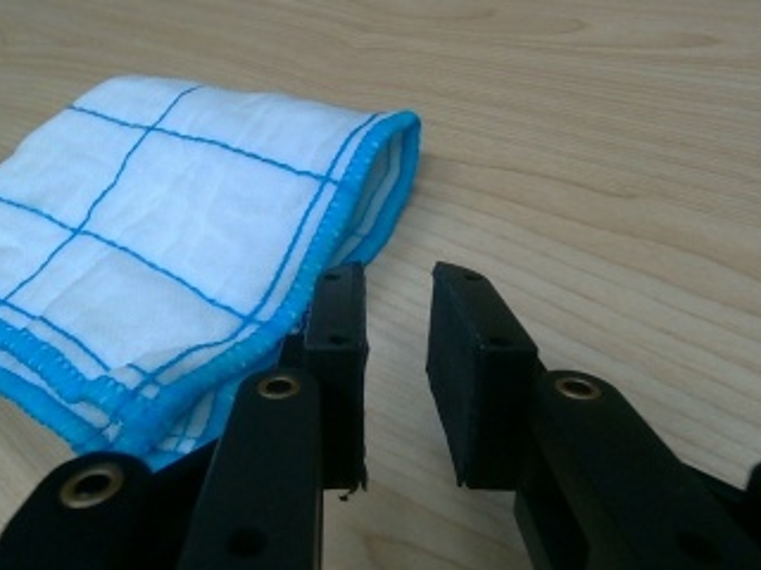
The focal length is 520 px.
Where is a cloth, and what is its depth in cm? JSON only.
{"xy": [108, 286], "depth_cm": 15.2}
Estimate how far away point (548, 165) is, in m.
0.18
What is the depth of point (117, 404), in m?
0.12
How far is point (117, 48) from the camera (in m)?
0.30
